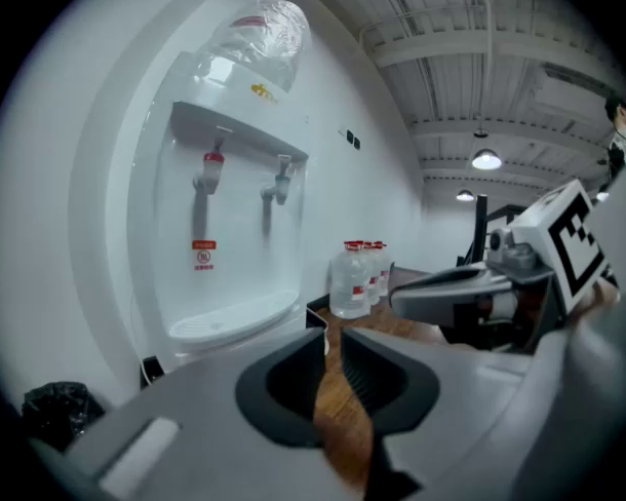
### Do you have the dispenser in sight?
Yes.

